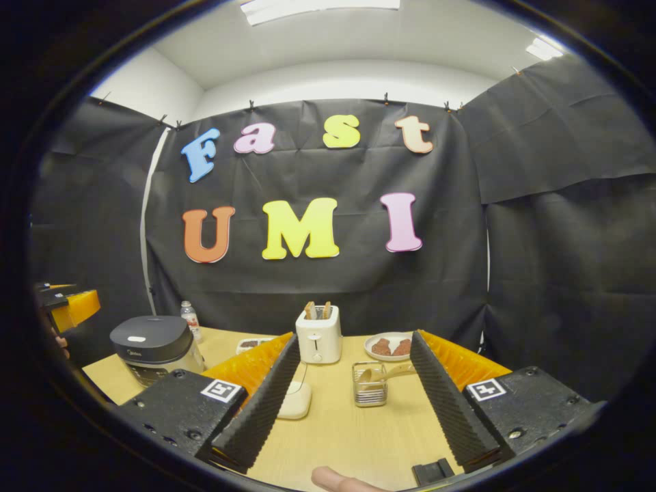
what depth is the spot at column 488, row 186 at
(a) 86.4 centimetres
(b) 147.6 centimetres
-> (a)
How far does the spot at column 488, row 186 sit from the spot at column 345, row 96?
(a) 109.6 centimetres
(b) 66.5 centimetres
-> (a)
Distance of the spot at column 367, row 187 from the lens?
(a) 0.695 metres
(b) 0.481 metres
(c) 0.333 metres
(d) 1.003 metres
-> (d)
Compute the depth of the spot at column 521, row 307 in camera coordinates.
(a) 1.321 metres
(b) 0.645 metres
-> (b)
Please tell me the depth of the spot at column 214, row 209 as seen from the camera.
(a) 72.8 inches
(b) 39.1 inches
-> (b)
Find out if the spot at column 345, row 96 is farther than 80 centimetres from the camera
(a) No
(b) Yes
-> (b)
